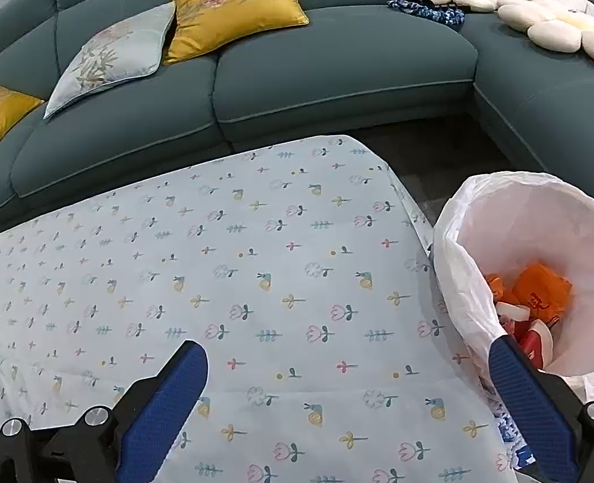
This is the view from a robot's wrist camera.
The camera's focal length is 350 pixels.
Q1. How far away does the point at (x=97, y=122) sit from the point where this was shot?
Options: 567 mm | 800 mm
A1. 800 mm

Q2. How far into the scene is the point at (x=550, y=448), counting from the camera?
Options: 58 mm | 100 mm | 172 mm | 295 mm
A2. 58 mm

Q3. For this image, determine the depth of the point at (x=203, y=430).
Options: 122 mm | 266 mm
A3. 266 mm

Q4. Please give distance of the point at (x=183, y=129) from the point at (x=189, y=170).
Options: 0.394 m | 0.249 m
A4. 0.394 m

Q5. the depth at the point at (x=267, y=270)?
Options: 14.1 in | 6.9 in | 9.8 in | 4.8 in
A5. 14.1 in

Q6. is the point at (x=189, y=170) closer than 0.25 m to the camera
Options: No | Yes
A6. No

